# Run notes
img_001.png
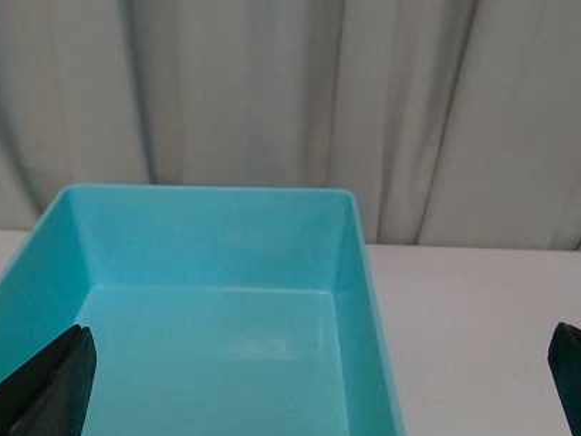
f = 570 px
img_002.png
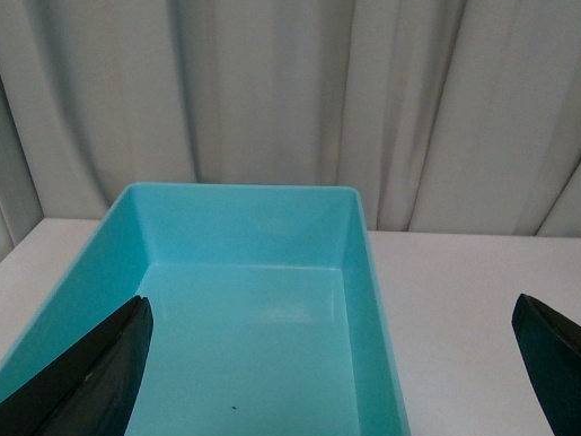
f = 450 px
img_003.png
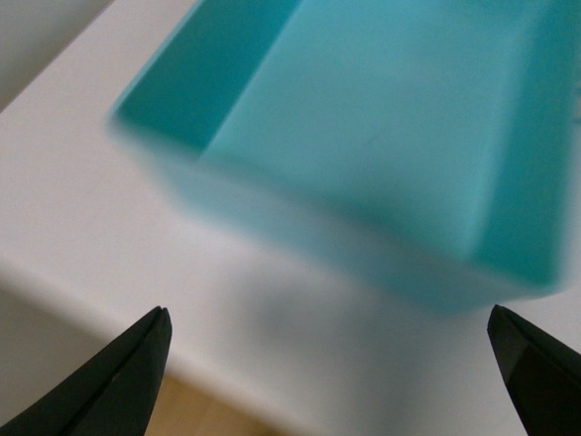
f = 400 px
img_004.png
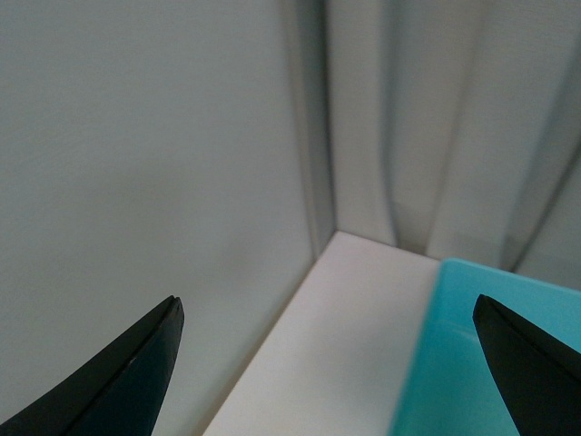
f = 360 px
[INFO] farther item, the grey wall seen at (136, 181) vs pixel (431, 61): pixel (431, 61)
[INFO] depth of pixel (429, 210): 449 millimetres
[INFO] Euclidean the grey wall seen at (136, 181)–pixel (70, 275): 66 millimetres
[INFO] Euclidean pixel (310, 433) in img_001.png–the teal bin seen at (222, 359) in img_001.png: 94 millimetres
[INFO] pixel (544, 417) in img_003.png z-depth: 82 millimetres
